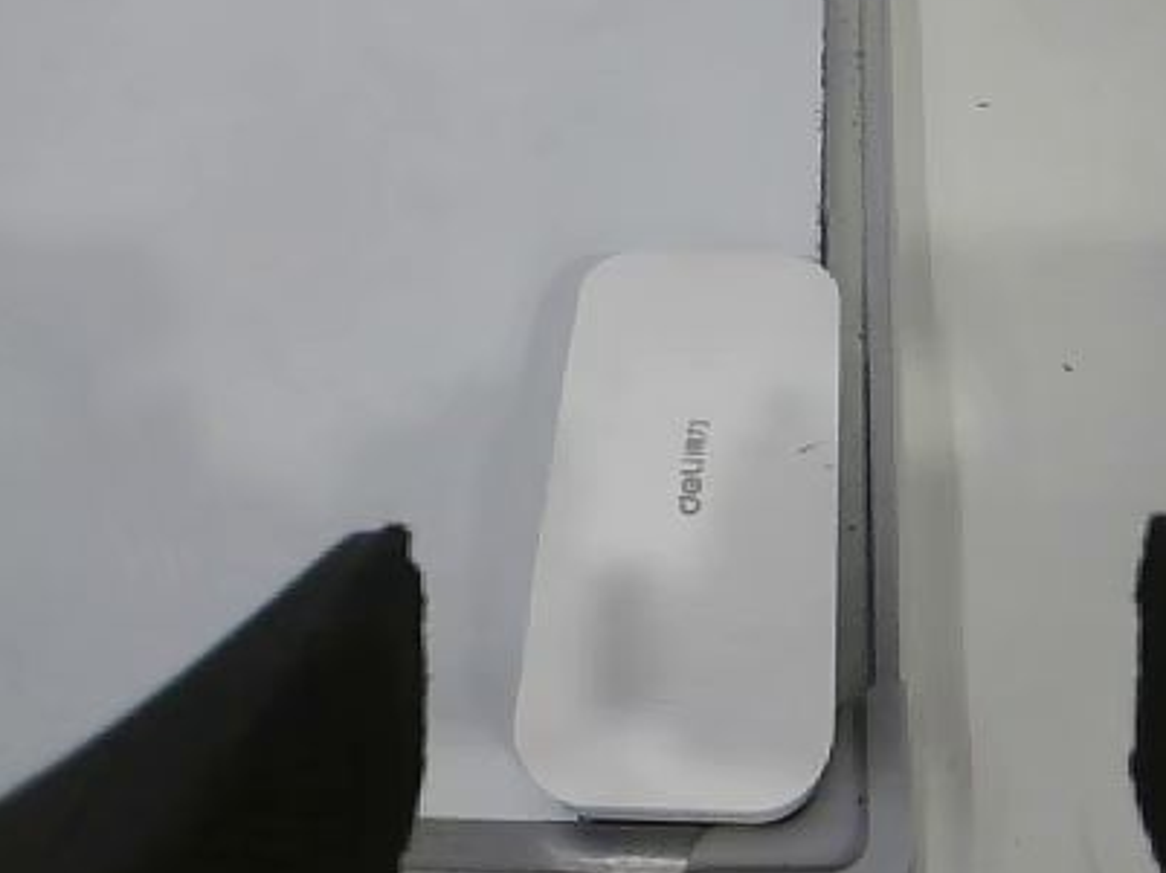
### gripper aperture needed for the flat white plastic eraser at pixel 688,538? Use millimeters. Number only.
60

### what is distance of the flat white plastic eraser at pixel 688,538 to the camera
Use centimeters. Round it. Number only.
29

